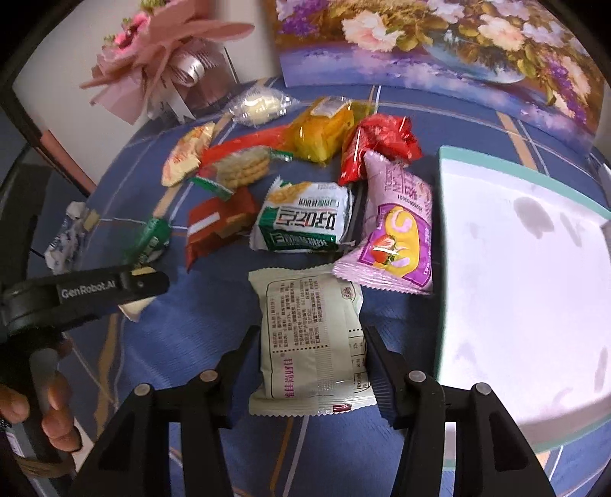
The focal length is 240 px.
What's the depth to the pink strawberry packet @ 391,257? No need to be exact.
Roughly 5 in from the viewpoint.
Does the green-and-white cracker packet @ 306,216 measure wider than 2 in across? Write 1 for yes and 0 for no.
1
